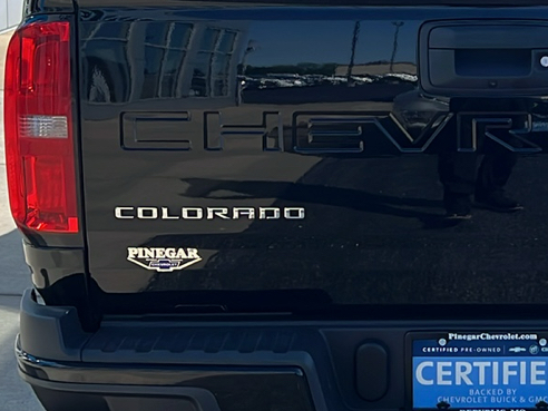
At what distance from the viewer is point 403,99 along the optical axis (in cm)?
290

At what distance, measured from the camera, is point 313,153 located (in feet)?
9.62

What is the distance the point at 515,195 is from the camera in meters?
2.93

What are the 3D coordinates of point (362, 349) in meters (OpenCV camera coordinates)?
(0.19, 0.30, 3.06)

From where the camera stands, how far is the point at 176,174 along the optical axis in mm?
2977

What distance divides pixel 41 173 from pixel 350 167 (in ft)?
2.08

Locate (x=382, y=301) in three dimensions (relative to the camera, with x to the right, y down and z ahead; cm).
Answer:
(23, 20, 306)

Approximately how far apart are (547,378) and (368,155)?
613 mm

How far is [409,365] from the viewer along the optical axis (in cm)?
305

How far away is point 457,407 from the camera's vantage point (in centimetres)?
304

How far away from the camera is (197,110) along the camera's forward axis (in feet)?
9.61

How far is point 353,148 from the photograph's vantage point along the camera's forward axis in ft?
9.61

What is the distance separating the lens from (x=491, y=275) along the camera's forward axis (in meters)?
3.00

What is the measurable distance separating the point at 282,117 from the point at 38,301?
722 millimetres

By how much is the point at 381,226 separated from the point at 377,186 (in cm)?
9

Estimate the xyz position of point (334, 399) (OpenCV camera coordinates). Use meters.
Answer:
(0.13, 0.41, 3.04)

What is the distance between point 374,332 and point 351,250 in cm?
19

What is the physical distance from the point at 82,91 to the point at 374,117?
1.94 ft
